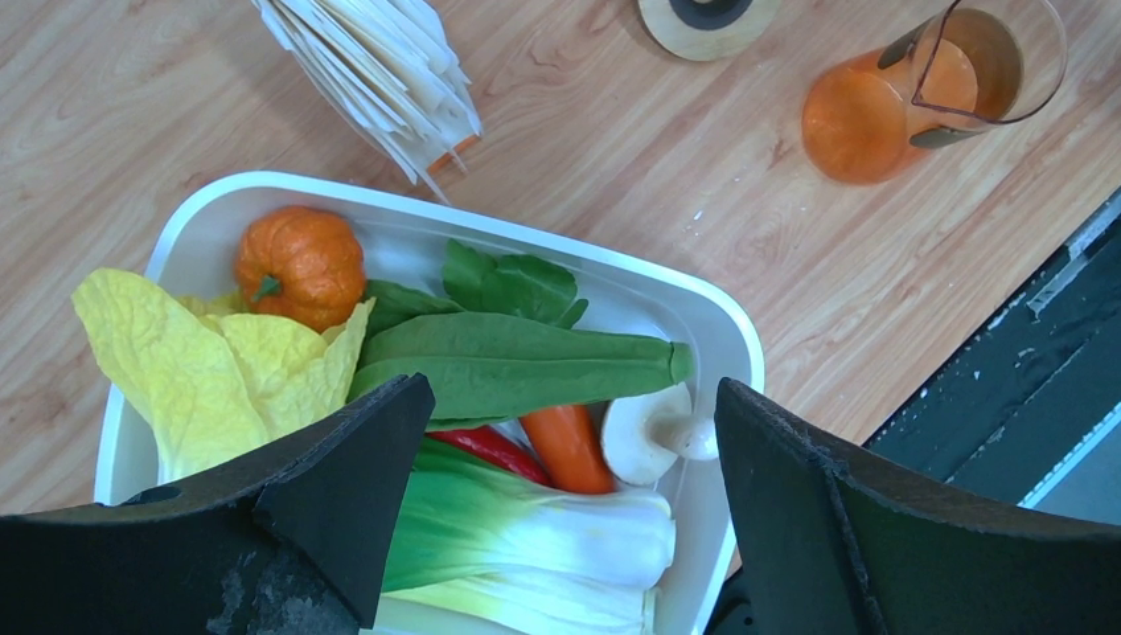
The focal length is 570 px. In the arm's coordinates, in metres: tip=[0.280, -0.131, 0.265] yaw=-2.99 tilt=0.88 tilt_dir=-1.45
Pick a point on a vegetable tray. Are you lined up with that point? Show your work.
Vegetable tray: at (574, 397)
Spot straight below the gripper: (553, 349)
Error right in the image: about 0.012 m
Error up in the image: about -0.027 m
Image right, in the arm's axes = (cos(yaw), sin(yaw)) = (cos(-2.99), sin(-2.99)) = (-0.989, -0.151)
Image up, in the arm's axes = (-sin(yaw), cos(yaw)) = (0.151, -0.989)
Move = error right * image right + error up * image up = 0.012 * (-0.989, -0.151) + (-0.027) * (0.151, -0.989) = (-0.016, 0.025) m
Target = tip + move = (0.280, -0.131) + (-0.016, 0.025) = (0.264, -0.106) m
Length of the move = sqrt((-0.016)^2 + 0.025^2) = 0.030 m
Lined up (within 0.02 m)? 0.030 >= 0.02, so no
